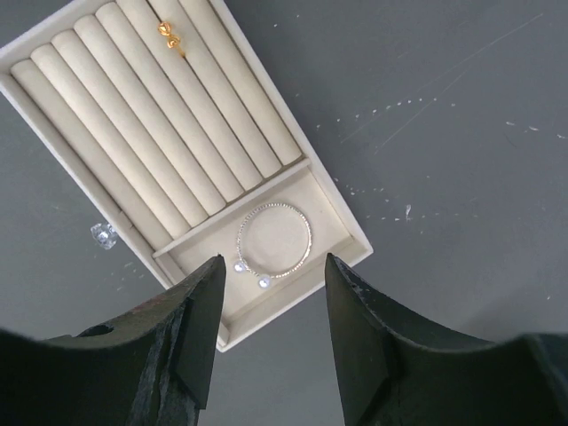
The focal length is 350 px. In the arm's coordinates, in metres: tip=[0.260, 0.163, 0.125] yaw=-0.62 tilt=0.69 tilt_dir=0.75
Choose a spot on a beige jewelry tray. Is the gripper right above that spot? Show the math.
Beige jewelry tray: pixel (303, 185)
Where the gripper would land: (252, 215)
Offset right in the picture ≈ 0.037 m
Offset up in the picture ≈ 0.020 m
Picture right, in the arm's axes = (cos(yaw), sin(yaw)) = (cos(-0.62), sin(-0.62)) = (0.814, -0.581)
Picture up, in the arm's axes = (-sin(yaw), cos(yaw)) = (0.581, 0.814)
Move = offset right × picture right + offset up × picture up = 0.037 × (0.814, -0.581) + 0.020 × (0.581, 0.814) = (0.042, -0.005) m
New position = tip + move = (0.260, 0.163) + (0.042, -0.005) = (0.302, 0.158) m
Distance to move = √(0.042² + (-0.005)²) = 0.042 m
Lined up (within 0.02 m)? 0.042 ≥ 0.02, so no
